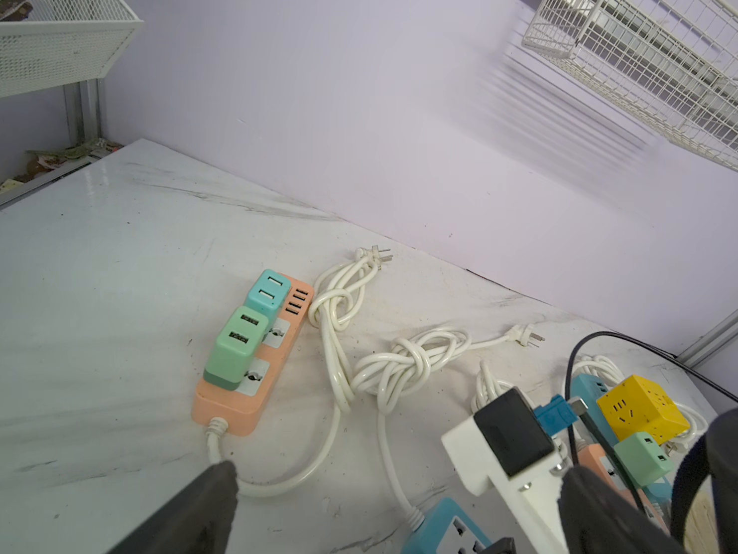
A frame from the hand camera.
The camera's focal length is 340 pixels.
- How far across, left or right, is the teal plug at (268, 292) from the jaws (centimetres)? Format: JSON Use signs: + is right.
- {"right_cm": -11.2}
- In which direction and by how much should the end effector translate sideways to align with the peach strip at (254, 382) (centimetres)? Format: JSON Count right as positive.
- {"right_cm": -11.9}
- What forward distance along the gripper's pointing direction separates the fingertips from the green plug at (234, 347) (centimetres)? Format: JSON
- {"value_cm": 12.9}
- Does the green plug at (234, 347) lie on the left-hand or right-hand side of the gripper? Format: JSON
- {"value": "left"}
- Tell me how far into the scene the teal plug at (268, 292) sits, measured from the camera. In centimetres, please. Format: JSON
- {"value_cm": 27.9}
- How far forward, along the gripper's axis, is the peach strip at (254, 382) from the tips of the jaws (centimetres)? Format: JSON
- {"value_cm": 14.8}
